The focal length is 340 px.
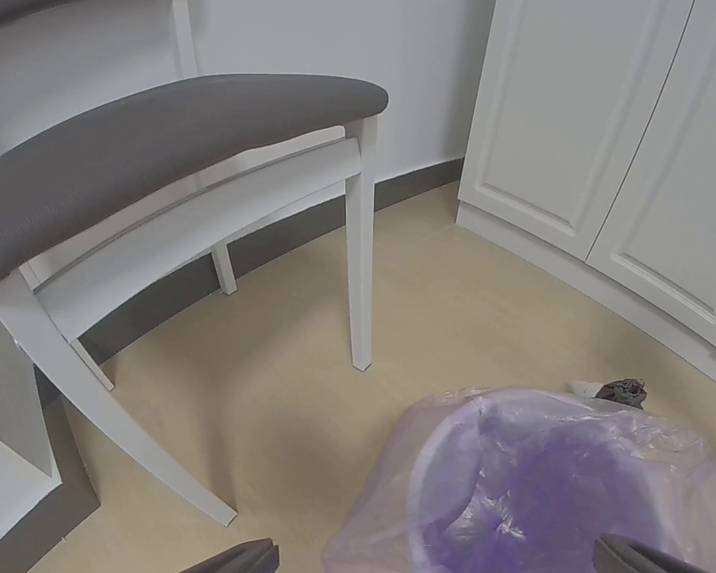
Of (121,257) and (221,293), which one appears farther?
(221,293)

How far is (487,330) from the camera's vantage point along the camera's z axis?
68.1cm

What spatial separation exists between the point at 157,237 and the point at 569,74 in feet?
2.63

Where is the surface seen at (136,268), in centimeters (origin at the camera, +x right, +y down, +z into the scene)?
(-15.1, -1.8, 22.5)

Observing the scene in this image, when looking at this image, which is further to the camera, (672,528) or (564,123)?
(564,123)

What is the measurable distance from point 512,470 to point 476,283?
1.882 feet

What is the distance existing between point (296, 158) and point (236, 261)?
0.54m

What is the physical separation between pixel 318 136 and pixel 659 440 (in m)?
0.86

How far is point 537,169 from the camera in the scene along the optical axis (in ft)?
2.50

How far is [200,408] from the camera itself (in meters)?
0.55

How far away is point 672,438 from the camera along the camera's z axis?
201 millimetres

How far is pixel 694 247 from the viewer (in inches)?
20.62

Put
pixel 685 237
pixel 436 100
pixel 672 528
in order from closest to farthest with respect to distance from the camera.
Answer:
pixel 672 528
pixel 685 237
pixel 436 100

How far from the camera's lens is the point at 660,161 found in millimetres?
533

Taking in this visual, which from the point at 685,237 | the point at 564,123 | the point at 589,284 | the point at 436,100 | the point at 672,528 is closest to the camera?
the point at 672,528

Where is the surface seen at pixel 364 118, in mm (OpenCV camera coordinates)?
(2, -160, 325)

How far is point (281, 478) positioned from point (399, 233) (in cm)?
72.1

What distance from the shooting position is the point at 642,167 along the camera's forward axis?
0.57 meters

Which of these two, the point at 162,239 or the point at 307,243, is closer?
the point at 162,239

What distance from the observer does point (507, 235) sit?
3.008ft

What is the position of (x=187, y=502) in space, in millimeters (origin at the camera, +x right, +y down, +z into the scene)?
(-263, 293, 421)

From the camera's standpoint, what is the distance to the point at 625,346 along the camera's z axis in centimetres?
64.4

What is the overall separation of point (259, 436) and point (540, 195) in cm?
80.7
